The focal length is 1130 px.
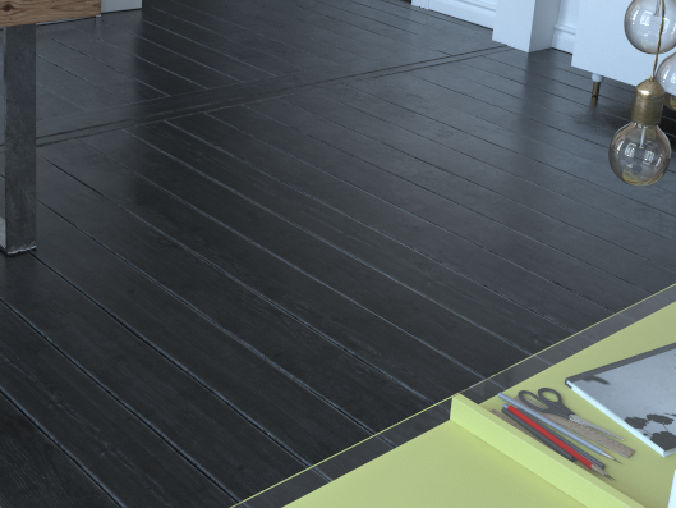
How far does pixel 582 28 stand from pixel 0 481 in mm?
3120

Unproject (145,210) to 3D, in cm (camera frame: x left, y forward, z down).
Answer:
(56, 327, -13)

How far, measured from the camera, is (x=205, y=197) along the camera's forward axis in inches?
133

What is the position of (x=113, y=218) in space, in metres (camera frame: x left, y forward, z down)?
(0.63, 3.21, -0.10)

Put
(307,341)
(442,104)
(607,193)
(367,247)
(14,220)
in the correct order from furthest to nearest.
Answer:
(442,104) → (607,193) → (367,247) → (14,220) → (307,341)

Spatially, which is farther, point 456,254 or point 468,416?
point 468,416

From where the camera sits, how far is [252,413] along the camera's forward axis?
2.41m

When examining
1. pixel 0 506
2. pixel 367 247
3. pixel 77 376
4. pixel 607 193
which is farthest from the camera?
pixel 607 193

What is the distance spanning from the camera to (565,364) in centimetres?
892

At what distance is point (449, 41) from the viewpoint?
5.24m

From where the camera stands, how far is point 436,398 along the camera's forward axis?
251 cm

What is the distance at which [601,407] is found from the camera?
9.22 meters

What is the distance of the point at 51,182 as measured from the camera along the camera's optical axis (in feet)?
11.2

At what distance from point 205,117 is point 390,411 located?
73.2 inches

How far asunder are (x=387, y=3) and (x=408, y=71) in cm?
124

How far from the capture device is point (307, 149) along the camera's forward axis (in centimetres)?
382

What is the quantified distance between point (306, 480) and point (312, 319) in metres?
6.30

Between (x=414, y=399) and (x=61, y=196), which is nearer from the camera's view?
(x=414, y=399)

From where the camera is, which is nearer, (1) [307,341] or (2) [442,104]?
(1) [307,341]

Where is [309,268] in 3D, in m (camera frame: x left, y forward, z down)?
(0.07, 3.02, 0.03)

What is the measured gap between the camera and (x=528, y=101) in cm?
449

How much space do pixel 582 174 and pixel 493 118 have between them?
0.58 meters

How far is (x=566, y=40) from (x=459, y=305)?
2.68 meters
